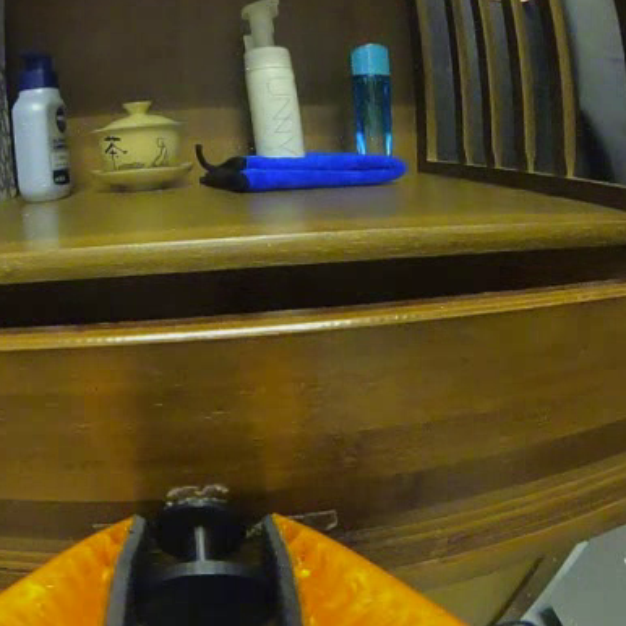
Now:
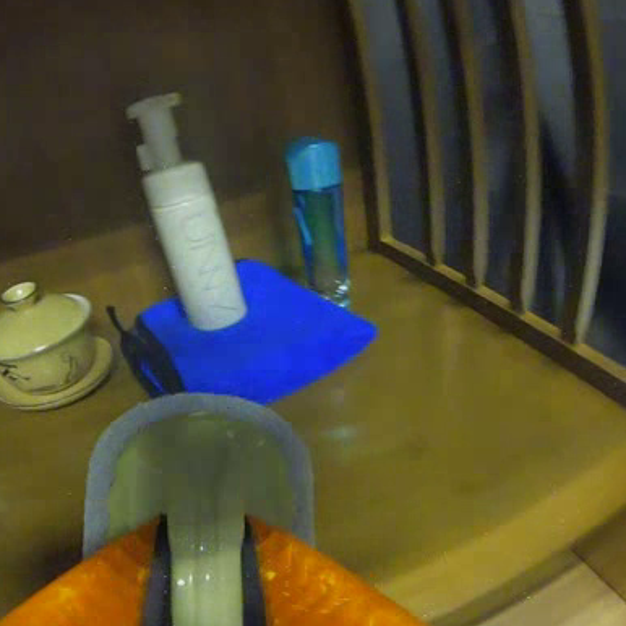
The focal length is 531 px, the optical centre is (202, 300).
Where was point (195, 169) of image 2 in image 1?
[282, 51]
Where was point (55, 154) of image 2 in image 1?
[185, 47]
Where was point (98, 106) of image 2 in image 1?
[222, 26]
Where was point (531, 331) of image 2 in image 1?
[532, 180]
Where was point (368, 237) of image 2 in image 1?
[419, 156]
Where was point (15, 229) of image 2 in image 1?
[141, 93]
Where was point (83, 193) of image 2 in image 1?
[198, 81]
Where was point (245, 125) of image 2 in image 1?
[328, 60]
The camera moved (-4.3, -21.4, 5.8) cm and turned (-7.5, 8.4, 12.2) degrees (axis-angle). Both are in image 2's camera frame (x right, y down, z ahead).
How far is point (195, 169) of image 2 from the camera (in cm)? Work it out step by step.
Same point in image 1: (282, 51)
Lens distortion: too large to triangulate
Depth: about 33.3 cm
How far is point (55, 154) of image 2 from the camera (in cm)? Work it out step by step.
Same point in image 1: (185, 47)
Lens distortion: too large to triangulate
Depth: about 37.4 cm
